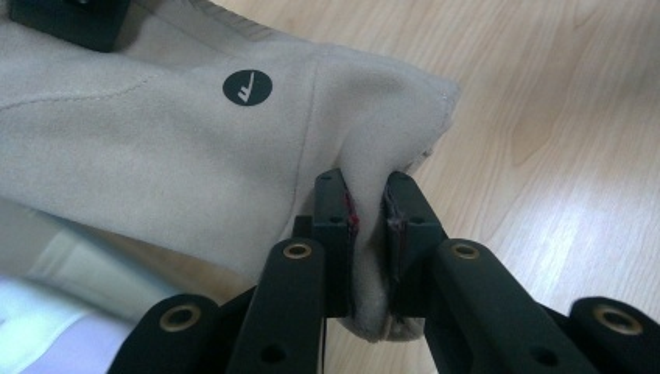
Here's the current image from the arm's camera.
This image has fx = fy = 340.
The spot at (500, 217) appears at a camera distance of 21.8 cm.
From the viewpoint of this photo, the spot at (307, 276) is 6.4 cm away.
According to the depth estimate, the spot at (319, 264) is 6.8 cm from the camera.
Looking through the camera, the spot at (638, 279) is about 19.3 cm away.
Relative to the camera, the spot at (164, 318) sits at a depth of 5.6 cm.
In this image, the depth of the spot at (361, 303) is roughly 8.4 cm.
